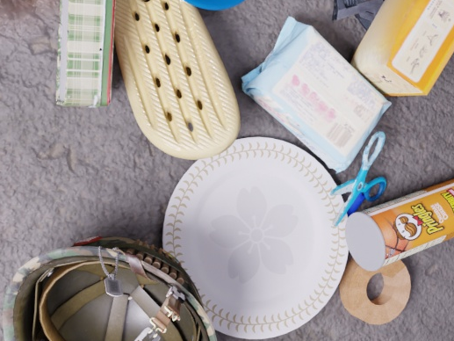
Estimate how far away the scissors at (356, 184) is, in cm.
103.5
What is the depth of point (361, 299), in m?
1.05
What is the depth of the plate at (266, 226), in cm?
98.9
